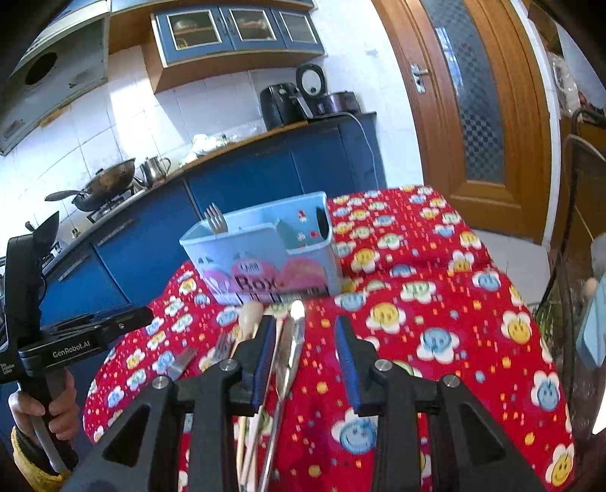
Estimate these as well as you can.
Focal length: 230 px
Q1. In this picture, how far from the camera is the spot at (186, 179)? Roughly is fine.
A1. about 67 cm

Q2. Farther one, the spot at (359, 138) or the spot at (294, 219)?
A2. the spot at (359, 138)

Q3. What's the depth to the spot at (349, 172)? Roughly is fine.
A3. about 122 cm

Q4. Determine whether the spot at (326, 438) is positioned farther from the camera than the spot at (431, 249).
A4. no

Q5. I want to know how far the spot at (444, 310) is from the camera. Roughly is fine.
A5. about 20 cm

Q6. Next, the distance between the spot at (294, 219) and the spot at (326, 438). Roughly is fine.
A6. about 24 cm

